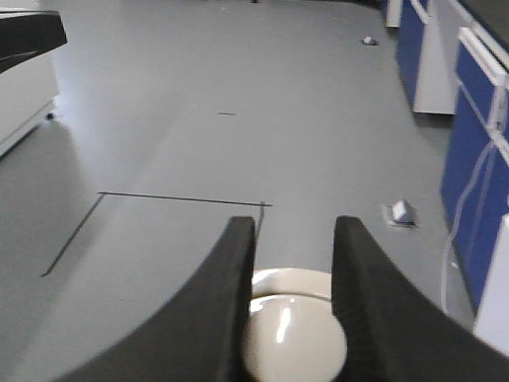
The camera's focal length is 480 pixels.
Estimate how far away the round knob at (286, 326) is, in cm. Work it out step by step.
Physical size: about 1.4 cm
Endpoints: (248, 326), (340, 326)
Size in pixels = 340 - 248 = 92 px
Distance from the camera = focal length * physical size / size in pixels = 480 * 1.4 / 92 = 7.3 cm
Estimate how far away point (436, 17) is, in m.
2.004
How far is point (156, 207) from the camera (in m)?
1.717
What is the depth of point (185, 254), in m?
1.508
